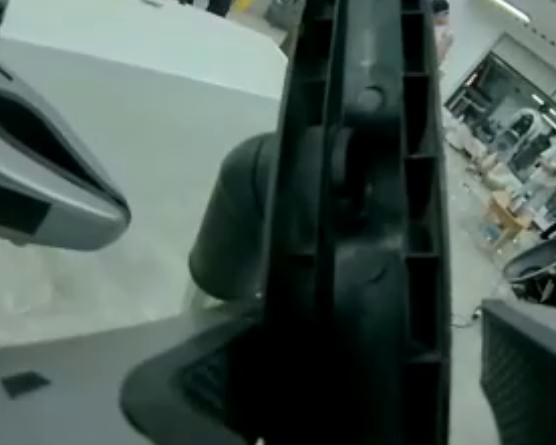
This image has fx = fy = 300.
Comparing the surface at [192, 131] with the surface at [127, 103], the nearer to the camera is the surface at [127, 103].
Comparing the surface at [500, 87] with the surface at [146, 290], the nearer to the camera is the surface at [146, 290].
Comparing the surface at [188, 252] with the surface at [458, 208], the nearer to the camera is the surface at [188, 252].
Judging by eye, the surface at [283, 59] is 5.2 ft from the camera.
Measured in 3D, the distance from the surface at [146, 290] to the surface at [192, 131] is 1.9 ft.
